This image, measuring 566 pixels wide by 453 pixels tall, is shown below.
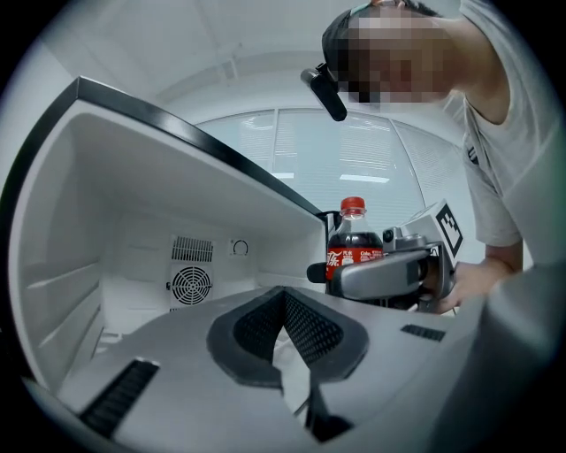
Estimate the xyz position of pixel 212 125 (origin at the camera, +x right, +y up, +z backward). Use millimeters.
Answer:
(-678, 966, -1005)

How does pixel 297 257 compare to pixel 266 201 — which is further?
pixel 297 257

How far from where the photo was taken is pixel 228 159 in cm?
10.9

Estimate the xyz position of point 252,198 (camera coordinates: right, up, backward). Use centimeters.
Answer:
(-3.8, 3.3, -15.6)

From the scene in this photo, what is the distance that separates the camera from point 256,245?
37.5 centimetres

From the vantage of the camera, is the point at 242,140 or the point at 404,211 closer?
the point at 404,211

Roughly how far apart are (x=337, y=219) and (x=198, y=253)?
0.998 ft

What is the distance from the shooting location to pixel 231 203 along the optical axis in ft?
0.548

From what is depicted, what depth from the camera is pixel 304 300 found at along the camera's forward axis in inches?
3.42

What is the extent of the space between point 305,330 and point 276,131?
3.766 ft

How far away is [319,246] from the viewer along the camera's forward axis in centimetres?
27.0

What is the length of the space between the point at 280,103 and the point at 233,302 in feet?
4.813

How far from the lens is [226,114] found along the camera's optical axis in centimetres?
99.3

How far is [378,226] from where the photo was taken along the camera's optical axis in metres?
0.669

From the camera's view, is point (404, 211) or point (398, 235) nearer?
point (398, 235)

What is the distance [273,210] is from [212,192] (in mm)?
87

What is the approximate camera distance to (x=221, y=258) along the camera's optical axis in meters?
0.293

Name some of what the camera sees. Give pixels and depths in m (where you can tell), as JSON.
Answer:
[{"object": "small dial", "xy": [240, 249], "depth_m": 0.337}, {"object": "open fridge", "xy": [115, 186]}, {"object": "round fan grille", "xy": [190, 286], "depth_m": 0.221}]
